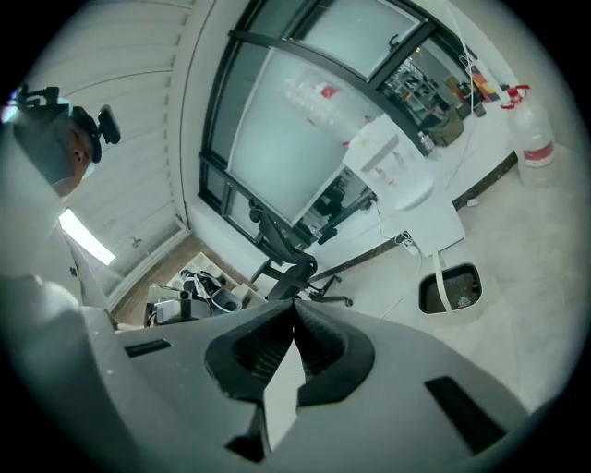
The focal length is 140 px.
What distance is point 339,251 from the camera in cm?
142.2

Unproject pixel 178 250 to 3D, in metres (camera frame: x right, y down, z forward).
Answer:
(-2.721, 0.406, 2.704)

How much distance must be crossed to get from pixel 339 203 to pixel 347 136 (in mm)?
999

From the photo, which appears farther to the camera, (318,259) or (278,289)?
(318,259)

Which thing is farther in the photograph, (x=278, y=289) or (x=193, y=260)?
(x=193, y=260)

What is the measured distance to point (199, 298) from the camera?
1.705 metres

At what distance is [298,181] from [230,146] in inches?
46.62

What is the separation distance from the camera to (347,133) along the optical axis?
23.70 inches

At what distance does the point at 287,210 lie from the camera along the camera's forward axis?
188.5 cm

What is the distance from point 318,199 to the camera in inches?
64.12

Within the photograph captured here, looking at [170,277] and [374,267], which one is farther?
[170,277]

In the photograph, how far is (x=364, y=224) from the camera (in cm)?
111.9

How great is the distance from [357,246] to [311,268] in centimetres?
50.1

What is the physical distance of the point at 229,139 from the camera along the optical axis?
1640mm

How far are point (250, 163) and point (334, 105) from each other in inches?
55.26

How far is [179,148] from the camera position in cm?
147.9

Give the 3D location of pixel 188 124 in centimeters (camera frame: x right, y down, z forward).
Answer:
(-138.1, -142.4, 126.9)
